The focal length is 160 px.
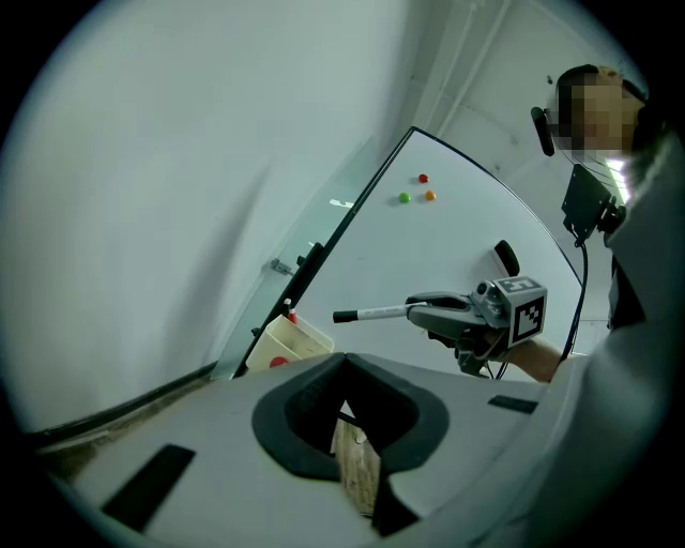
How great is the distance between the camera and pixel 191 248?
1.446 ft

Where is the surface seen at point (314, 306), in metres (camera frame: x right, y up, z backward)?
(-0.058, -0.073, -0.349)

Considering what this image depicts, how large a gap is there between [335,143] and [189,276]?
1.07m

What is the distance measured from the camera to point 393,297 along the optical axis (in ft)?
1.13

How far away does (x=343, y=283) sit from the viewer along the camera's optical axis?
0.35 m

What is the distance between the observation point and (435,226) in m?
0.37

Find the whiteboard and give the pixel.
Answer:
[450, 234]

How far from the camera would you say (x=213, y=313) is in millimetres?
710

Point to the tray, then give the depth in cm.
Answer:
[290, 340], 28.5 cm

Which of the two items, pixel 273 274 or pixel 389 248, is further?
pixel 273 274

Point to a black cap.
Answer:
[344,317]

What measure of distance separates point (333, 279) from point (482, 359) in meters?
0.30

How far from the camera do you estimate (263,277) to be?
995 mm

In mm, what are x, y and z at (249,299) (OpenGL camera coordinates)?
(-592, -167, -970)

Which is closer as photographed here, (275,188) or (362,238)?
(362,238)

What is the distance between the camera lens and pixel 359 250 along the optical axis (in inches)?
14.37

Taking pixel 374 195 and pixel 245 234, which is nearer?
pixel 374 195

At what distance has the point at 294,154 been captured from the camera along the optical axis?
64.5 centimetres

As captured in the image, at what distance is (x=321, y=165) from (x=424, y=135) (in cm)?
64.9

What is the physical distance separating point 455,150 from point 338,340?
0.71 metres
